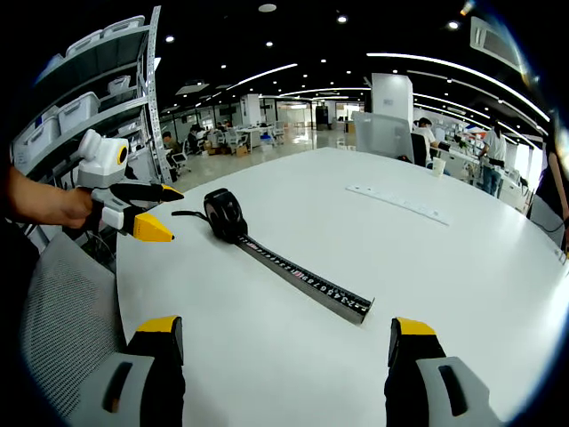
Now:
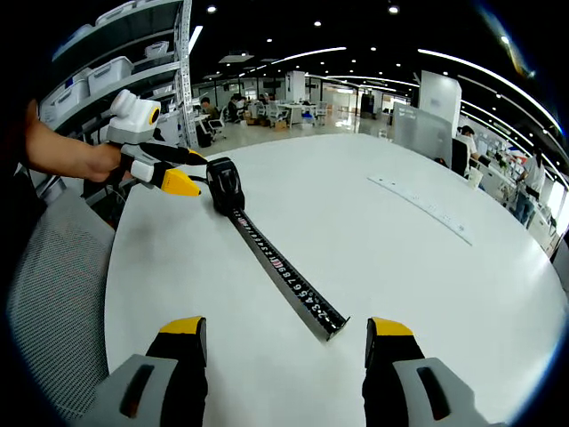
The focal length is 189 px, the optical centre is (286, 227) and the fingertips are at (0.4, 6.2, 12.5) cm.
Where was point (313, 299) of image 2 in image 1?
[339, 294]
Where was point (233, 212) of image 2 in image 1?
[239, 239]
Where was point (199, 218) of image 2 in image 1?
[207, 248]
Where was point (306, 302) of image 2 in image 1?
[335, 298]
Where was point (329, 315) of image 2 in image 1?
[357, 302]
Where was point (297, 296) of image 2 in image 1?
[326, 295]
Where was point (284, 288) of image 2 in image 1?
[311, 293]
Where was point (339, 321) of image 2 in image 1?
[366, 304]
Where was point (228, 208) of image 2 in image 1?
[233, 236]
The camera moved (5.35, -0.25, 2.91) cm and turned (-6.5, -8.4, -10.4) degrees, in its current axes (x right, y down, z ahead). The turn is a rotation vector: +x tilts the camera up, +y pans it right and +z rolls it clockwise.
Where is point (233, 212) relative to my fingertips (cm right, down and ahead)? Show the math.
Same point in image 1: (239, 239)
Lens distortion: small
Without the rotation = (239, 239) rotated by (6.5, 8.4, 10.4) degrees = (268, 212)
Disparity in x = 268 - 233 = 35 px
Pixels from centre = 268 - 286 = -18 px
Depth = (focal length × move right - pixels from centre × move ahead) / disparity = (189 × 5.35 - (-18) × 2.91) / 35 = (1011.15 - (-52.38)) / 35 = 1063.53 / 35 = 30.4 cm
Right of the camera ≈ -8.7 cm
Down from the camera ≈ -2.6 cm
From the fingertips = (right, down, depth) - fingertips = (-8.7, -2.6, 30.4) - (0.4, 6.2, 12.5) = (-9.1, -8.8, 17.9) cm
Is that point where the fingertips would close? no
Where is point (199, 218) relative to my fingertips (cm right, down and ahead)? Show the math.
Same point in image 1: (207, 248)
Lens distortion: small
Without the rotation = (207, 248) rotated by (6.5, 8.4, 10.4) degrees = (237, 215)
Disparity in x = 237 - 199 = 38 px
Pixels from centre = 237 - 286 = -49 px
Depth = (focal length × move right - pixels from centre × move ahead) / disparity = (189 × 5.35 - (-49) × 2.91) / 38 = (1011.15 - (-142.59)) / 38 = 1153.74 / 38 = 30.4 cm
Right of the camera ≈ -15.0 cm
Down from the camera ≈ -1.6 cm
From the fingertips = (right, down, depth) - fingertips = (-15.0, -1.6, 30.4) - (0.4, 6.2, 12.5) = (-15.4, -7.8, 17.9) cm
Is that point where the fingertips would close? no
